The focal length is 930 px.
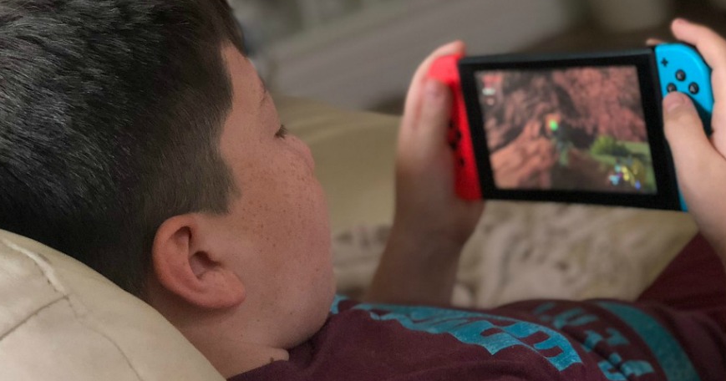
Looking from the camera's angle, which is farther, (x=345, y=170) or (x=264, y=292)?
(x=345, y=170)

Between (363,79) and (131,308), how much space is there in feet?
8.17

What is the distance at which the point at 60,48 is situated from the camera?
50 centimetres

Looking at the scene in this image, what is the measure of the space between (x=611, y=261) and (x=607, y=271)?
12 mm

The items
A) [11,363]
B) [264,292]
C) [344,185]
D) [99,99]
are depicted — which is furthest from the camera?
[344,185]

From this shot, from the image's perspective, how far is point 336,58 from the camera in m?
2.84

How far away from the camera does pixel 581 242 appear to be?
105 centimetres

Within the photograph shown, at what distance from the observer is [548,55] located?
0.76m

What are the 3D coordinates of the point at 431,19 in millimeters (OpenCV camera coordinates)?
(218, -544, 2939)

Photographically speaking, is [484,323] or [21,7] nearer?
[21,7]

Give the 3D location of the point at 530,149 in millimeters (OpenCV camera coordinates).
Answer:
(148, -36, 819)

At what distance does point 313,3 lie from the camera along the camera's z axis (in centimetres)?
287

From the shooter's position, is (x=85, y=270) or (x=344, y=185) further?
(x=344, y=185)

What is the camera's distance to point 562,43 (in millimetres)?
3018

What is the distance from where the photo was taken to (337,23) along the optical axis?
9.47ft

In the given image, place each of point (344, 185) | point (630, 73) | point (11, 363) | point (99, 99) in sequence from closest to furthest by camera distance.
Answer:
point (11, 363) → point (99, 99) → point (630, 73) → point (344, 185)

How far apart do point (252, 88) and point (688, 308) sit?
1.73ft

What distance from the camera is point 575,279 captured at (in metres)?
1.01

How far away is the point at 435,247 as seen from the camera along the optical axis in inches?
36.2

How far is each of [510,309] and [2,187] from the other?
1.60 feet

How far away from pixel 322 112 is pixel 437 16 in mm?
1660

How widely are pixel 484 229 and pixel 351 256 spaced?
166 millimetres

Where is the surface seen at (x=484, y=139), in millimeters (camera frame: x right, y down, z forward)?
(111, -46, 841)
